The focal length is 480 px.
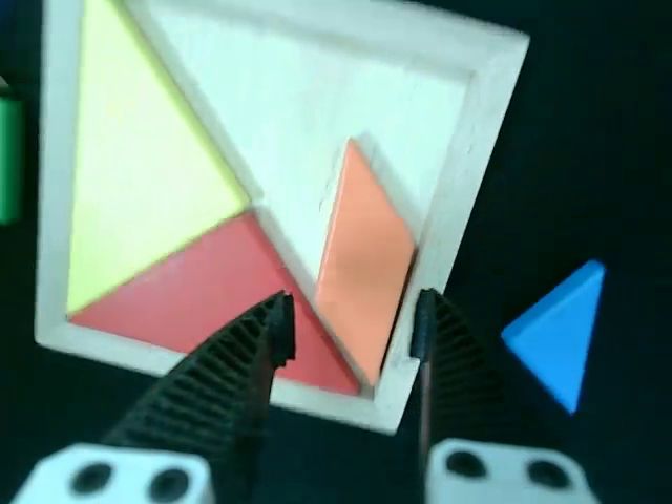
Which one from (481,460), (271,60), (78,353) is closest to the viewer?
(481,460)

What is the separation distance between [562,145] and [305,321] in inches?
3.66

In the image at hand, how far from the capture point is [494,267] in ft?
0.489

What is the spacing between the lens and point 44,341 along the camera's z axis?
15.5 centimetres

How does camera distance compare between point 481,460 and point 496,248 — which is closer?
point 481,460

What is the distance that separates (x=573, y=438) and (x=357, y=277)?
0.314 feet

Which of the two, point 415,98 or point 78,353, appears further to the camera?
point 78,353

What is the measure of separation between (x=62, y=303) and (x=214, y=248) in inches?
2.07

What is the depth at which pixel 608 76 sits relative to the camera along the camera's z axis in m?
0.131

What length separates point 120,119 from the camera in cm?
13.5

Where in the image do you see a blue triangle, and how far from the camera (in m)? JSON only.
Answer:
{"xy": [557, 331], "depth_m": 0.148}

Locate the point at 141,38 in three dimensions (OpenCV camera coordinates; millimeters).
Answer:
(-52, -56, 131)

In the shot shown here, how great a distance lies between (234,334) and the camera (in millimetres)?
110

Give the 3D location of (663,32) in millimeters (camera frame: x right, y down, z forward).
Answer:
(90, -57, 127)

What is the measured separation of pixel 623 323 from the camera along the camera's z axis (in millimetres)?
152

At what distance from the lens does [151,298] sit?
151 mm

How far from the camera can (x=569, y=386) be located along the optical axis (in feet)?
0.500

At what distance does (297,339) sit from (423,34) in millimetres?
98
